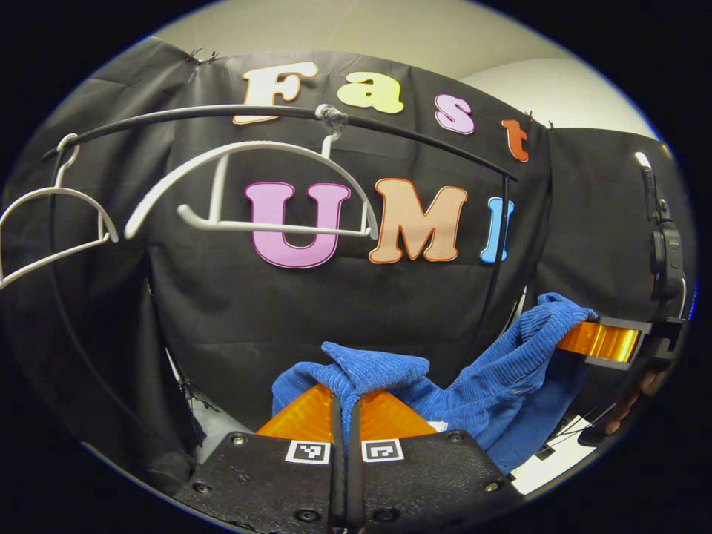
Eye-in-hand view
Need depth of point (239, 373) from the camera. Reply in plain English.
The camera is 0.709 metres from point (239, 373).
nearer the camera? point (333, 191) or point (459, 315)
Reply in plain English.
Point (333, 191) is in front.
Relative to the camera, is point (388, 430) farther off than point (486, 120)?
nope
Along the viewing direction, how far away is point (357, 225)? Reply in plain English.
Point (357, 225) sits about 0.727 metres away.
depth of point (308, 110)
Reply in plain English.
It's roughly 0.223 metres from the lens.
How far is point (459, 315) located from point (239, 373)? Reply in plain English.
Around 0.866 metres.
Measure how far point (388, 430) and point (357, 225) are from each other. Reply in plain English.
0.687 metres or so.
